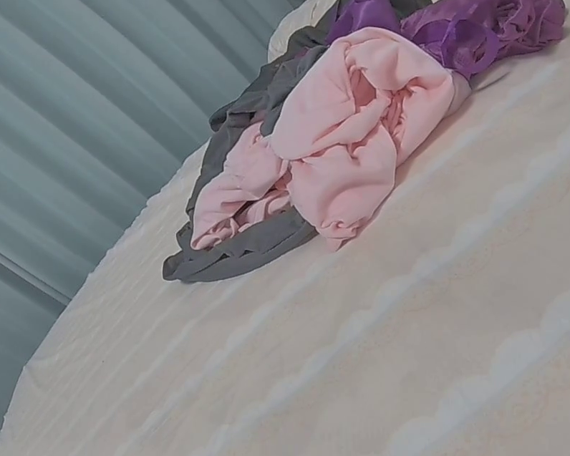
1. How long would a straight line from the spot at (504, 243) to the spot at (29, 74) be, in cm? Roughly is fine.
Roughly 165 centimeters.
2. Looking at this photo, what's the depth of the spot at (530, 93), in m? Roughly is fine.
Roughly 0.25 meters.
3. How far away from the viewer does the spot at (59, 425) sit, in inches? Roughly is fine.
Roughly 19 inches.
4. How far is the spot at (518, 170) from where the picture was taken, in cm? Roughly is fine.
Roughly 20 centimeters.
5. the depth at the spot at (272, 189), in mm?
Roughly 368 millimeters.
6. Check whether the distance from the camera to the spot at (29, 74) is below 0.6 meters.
No.
